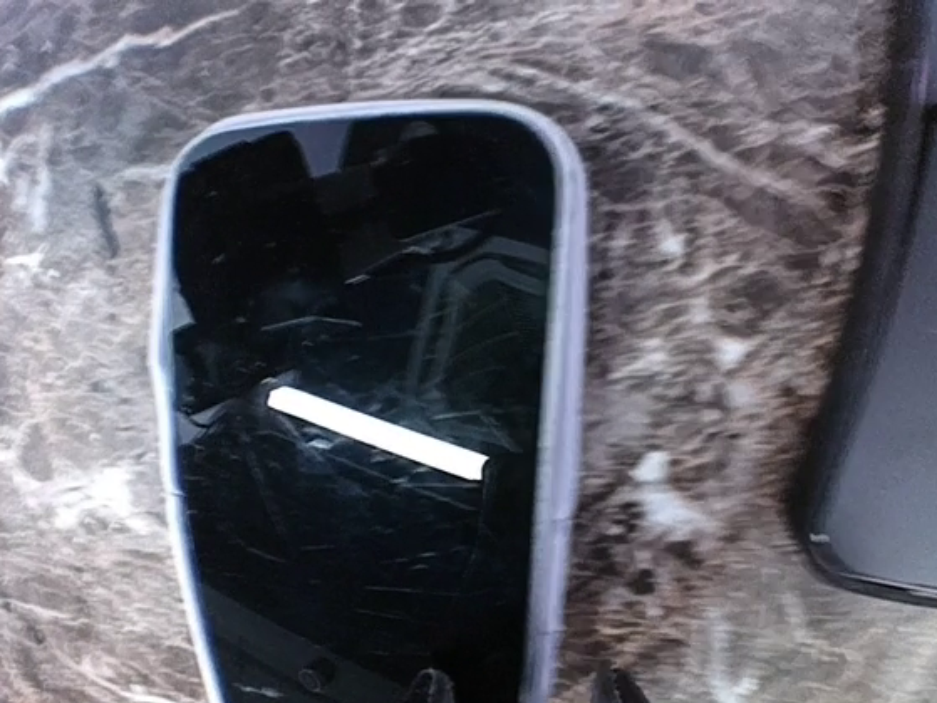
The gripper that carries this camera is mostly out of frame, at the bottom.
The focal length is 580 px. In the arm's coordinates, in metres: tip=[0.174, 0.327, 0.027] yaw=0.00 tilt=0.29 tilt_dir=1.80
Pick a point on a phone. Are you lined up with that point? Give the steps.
Phone: at (366, 353)
Going straight down, the gripper lands at: (523, 692)
Offset right in the image ≈ -0.024 m
Offset up in the image ≈ 0.060 m
Image right, in the arm's axes = (cos(yaw), sin(yaw)) = (cos(0.00), sin(0.00)) = (1.000, 0.000)
Image up, in the arm's axes = (-sin(yaw), cos(yaw)) = (0.000, 1.000)
Move = offset right · image right + offset up · image up = -0.024 · (1.000, 0.000) + 0.060 · (0.000, 1.000) = (-0.024, 0.060) m
New position = tip + move = (0.174, 0.327) + (-0.024, 0.060) = (0.150, 0.387) m
Length of the move = √((-0.024)² + 0.060²) = 0.065 m
Lined up (within 0.02 m)? 0.065 ≥ 0.02, so no
